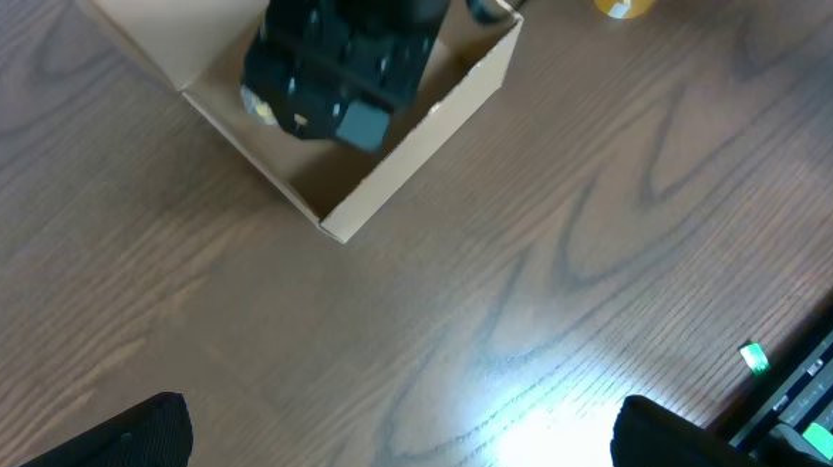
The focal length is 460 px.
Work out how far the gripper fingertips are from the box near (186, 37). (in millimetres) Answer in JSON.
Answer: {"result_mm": 320}
